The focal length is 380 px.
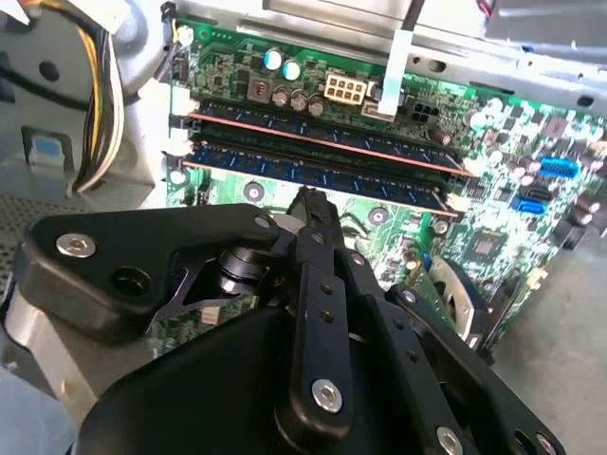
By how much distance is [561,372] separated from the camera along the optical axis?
0.223m

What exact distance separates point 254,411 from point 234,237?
4.6 cm

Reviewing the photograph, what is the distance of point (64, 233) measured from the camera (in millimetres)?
70

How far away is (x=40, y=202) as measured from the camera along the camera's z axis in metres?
0.188

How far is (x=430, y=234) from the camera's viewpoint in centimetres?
23.1

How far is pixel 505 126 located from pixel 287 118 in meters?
0.115

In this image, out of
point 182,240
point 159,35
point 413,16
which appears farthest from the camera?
point 159,35

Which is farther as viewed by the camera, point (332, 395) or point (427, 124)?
point (427, 124)

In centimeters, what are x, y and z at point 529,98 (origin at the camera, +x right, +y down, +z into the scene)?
(12.3, -7.0, 20.1)

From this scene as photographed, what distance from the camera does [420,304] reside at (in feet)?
0.371

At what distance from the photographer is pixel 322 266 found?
10.3 centimetres

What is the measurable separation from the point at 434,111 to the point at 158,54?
0.142m

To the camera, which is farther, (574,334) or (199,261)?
(574,334)

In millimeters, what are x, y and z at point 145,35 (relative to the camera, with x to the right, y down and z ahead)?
(-79, -96, 186)

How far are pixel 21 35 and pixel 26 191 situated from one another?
0.256 feet

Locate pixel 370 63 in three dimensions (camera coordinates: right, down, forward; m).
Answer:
(0.033, -0.080, 0.183)

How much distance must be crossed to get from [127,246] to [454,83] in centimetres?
17.8

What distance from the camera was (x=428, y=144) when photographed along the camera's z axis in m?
0.202

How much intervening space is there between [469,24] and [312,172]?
0.360ft

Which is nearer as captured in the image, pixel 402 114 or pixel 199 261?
pixel 199 261

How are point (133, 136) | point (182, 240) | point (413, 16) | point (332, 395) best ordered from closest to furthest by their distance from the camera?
point (332, 395) < point (182, 240) < point (413, 16) < point (133, 136)

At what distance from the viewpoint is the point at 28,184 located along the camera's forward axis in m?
0.201

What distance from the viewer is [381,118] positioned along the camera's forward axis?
7.39 inches
